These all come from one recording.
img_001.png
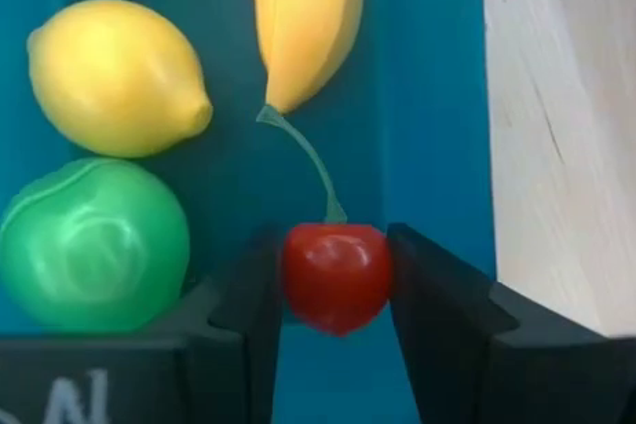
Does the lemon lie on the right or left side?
left
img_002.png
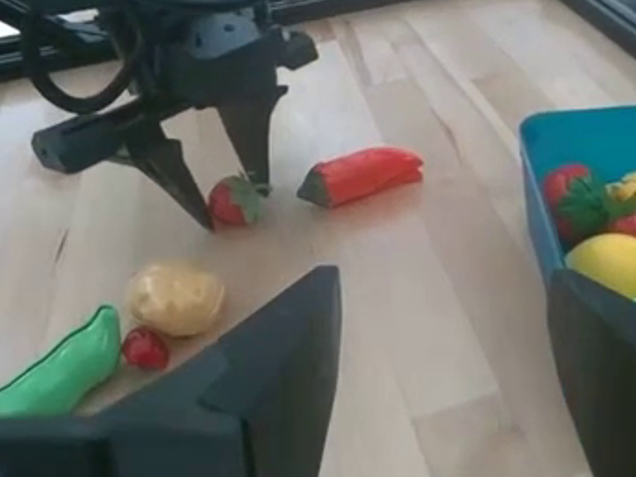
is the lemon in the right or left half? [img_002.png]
right
